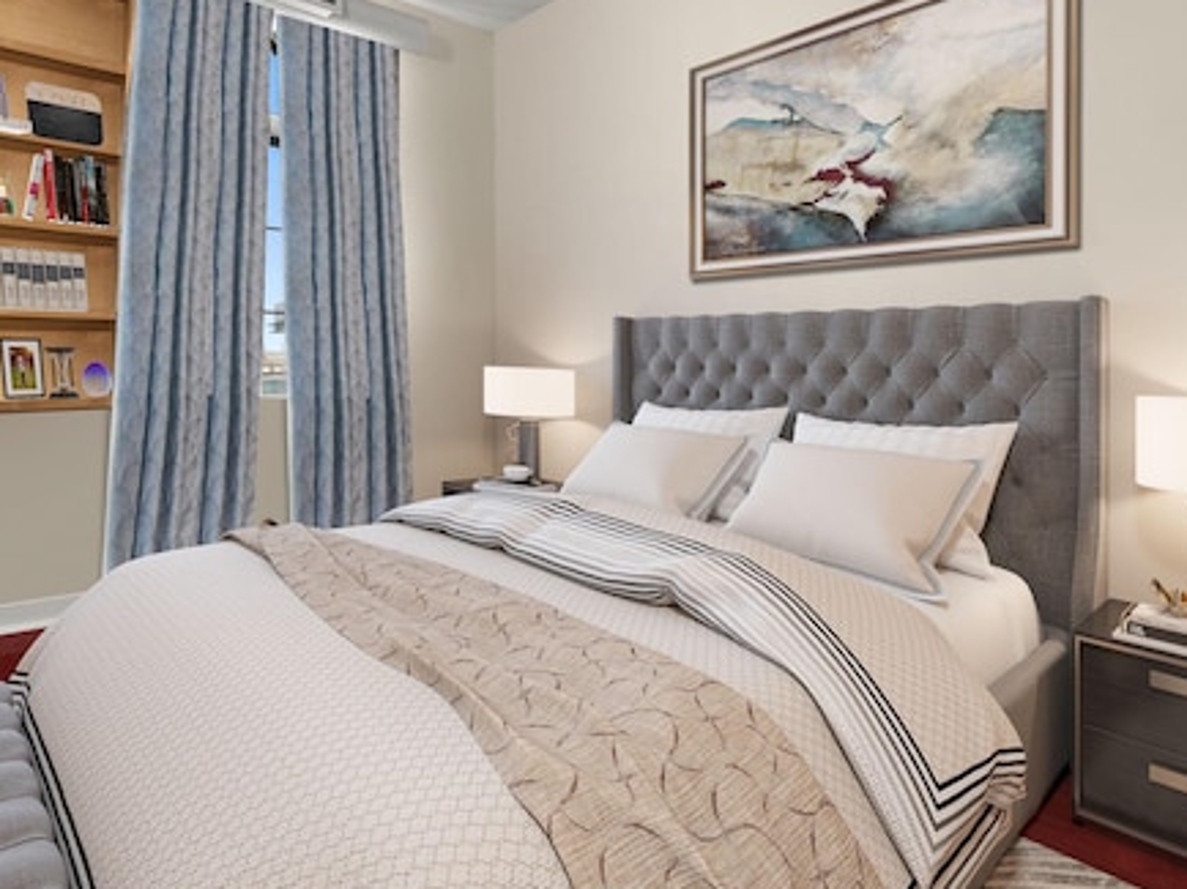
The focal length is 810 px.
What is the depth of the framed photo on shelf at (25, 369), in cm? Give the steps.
Endpoints: (22, 338), (22, 399)
Actual size ≈ 23.9 cm
Size in pixels = 399 - 338 = 61 px
Distance from the camera = focal length × actual size / size in pixels = 810 × 23.9 / 61 = 317.4 cm
